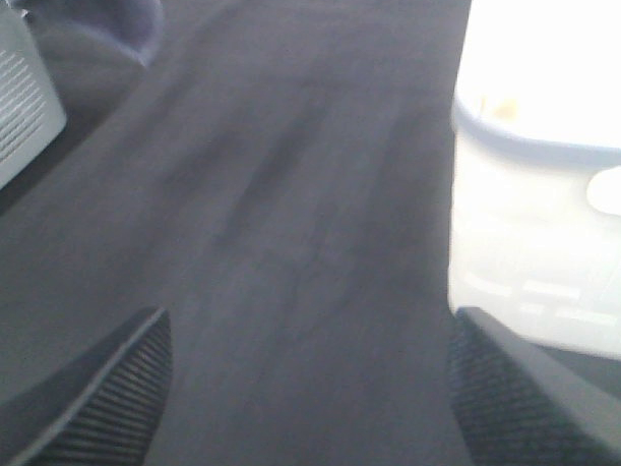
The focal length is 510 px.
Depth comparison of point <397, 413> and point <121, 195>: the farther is point <121, 195>.
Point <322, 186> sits 47.2 cm from the camera.
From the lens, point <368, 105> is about 56.2 cm away.
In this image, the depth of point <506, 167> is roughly 27.3 cm.
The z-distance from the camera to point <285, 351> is 35.9 cm.
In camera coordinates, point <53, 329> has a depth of 38.8 cm.
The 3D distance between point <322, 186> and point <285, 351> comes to 17.2 cm.
